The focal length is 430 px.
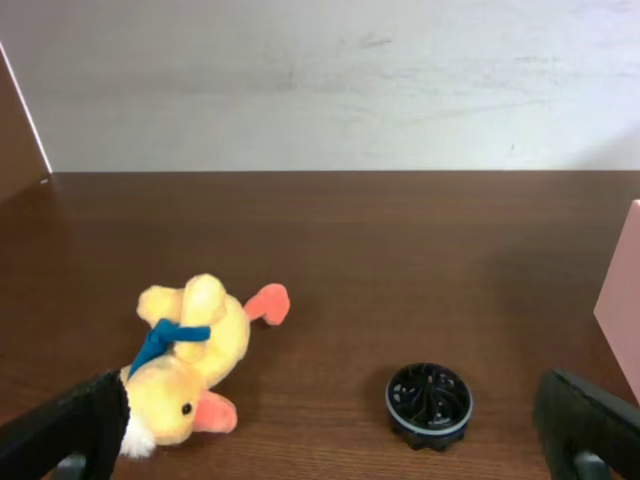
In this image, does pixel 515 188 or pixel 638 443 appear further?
pixel 515 188

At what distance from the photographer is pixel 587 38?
0.496 m

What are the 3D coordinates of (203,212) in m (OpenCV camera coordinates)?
(-0.146, -0.034, 0.548)

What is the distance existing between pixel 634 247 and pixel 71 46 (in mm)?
694

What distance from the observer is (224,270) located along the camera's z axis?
43.8 cm

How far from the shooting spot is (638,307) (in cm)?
26.9

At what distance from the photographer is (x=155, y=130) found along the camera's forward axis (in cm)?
64.4

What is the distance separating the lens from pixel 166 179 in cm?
65.2

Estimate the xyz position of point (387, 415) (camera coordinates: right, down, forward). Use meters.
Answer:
(0.044, 0.115, 0.281)

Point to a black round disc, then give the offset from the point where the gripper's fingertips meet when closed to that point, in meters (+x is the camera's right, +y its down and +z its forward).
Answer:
(430, 399), offset (0.065, 0.063, 0.166)

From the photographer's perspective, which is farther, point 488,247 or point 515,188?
point 515,188

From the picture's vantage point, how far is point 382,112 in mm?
579

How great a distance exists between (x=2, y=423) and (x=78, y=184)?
17.24 inches

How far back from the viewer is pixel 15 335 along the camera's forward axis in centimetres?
37.7

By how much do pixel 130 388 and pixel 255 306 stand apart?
0.111 m

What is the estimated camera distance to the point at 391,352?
0.326 meters

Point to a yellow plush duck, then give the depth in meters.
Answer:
[190,359], 0.272 meters

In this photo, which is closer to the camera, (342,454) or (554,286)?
(342,454)

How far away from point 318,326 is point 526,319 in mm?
170
